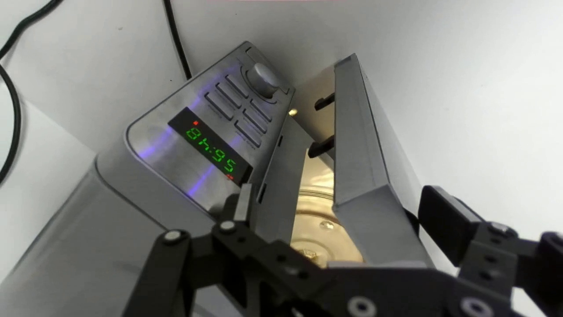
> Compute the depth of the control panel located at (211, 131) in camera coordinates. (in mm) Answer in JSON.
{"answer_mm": 181}
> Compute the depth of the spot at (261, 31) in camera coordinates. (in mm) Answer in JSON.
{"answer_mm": 339}
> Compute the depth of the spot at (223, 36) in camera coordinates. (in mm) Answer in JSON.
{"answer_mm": 348}
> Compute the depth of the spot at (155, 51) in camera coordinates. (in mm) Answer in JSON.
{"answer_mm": 371}
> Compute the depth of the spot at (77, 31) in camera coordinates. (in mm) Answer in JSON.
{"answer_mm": 374}
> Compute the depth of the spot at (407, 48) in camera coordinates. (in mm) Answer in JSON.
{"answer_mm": 323}
